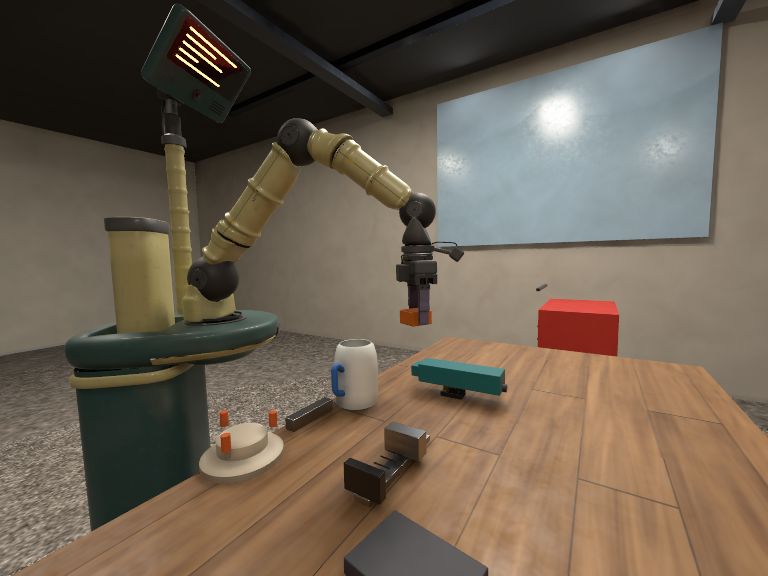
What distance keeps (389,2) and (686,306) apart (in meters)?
3.56

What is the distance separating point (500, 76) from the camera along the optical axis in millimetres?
3537

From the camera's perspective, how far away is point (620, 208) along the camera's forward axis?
119.31 inches

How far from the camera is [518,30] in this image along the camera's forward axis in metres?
3.00

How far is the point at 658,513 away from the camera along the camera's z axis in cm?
48.7

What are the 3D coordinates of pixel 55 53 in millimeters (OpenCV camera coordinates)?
(-3159, -2255, 3198)

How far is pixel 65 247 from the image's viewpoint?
17.132 feet

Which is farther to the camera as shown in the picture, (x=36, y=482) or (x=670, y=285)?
(x=670, y=285)

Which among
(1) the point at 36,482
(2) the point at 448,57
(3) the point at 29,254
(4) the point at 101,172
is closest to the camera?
(1) the point at 36,482

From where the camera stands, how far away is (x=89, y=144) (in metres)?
5.42

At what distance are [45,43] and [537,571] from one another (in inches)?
194.99

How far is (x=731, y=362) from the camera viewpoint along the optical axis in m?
2.77

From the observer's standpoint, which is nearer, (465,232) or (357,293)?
(465,232)

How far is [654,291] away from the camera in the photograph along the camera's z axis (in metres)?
3.00

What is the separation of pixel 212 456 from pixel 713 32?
4.22 m

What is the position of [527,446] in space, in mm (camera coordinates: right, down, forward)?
(286, 316, 664)

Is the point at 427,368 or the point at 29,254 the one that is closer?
the point at 427,368

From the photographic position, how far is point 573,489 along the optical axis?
54.0cm

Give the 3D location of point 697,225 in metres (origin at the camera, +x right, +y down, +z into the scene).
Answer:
(2.604, -0.519, 2.762)

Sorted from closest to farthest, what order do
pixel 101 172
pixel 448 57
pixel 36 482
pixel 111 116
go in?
pixel 36 482 → pixel 448 57 → pixel 111 116 → pixel 101 172

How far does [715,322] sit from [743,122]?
1601 millimetres

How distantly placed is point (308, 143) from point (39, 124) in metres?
6.66

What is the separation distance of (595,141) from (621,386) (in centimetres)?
298.4
